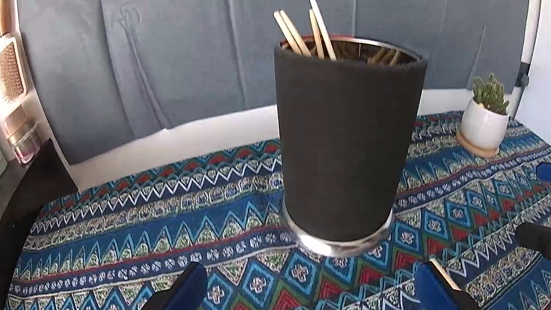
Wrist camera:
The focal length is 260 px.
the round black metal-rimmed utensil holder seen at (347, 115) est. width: 9.4 cm
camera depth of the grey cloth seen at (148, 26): 27.0 cm
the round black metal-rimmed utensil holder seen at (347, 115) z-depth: 14.3 cm
